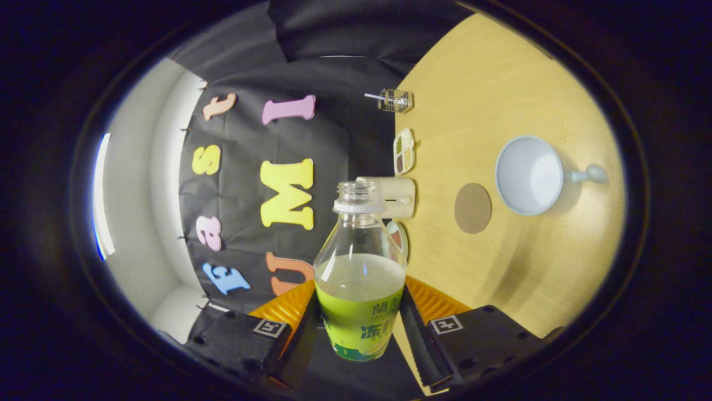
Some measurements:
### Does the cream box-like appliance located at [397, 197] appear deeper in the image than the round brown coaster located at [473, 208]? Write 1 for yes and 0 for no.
1

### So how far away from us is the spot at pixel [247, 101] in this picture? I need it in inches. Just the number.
26

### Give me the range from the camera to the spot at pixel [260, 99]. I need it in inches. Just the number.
26

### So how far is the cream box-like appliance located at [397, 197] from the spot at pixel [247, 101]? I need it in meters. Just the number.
0.98

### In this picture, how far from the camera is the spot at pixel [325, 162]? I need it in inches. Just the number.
29

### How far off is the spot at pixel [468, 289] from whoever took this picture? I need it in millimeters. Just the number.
225

